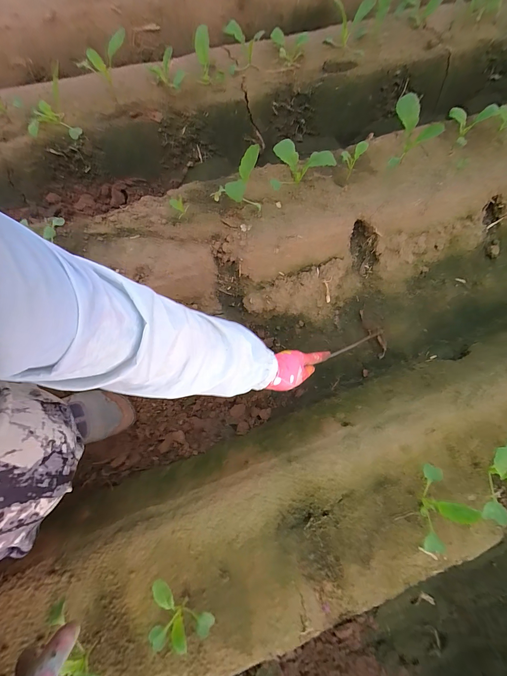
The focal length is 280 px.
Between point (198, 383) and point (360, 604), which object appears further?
point (360, 604)

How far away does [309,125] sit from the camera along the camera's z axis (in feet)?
2.625

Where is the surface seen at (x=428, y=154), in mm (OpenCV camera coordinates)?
(391, -412, 631)

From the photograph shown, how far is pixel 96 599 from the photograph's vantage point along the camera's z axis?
39.1cm

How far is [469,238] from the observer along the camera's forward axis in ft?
2.188

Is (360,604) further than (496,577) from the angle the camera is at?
No

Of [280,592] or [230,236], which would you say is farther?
[230,236]

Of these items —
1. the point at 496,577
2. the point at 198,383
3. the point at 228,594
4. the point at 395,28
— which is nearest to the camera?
the point at 198,383

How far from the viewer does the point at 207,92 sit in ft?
2.488

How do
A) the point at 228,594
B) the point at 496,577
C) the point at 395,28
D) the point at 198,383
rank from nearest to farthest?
the point at 198,383 < the point at 228,594 < the point at 496,577 < the point at 395,28

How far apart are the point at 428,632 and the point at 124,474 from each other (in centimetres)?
61.7

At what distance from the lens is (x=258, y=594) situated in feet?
1.327

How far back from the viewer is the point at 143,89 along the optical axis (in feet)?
2.423

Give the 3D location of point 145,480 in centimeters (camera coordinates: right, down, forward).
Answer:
(-19.6, 25.9, 51.3)

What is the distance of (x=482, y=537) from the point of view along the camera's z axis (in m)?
0.433

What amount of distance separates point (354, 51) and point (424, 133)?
1.333 feet

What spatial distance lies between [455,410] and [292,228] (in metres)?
0.446

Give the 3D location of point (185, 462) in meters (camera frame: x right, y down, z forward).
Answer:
(-0.127, 0.231, 0.525)

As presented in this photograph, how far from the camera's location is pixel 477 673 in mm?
458

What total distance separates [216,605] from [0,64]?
149.3 centimetres

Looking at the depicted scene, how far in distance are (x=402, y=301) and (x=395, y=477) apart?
1.281 feet

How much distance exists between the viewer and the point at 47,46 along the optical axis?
2.700 feet

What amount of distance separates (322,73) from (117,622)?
122.3 cm
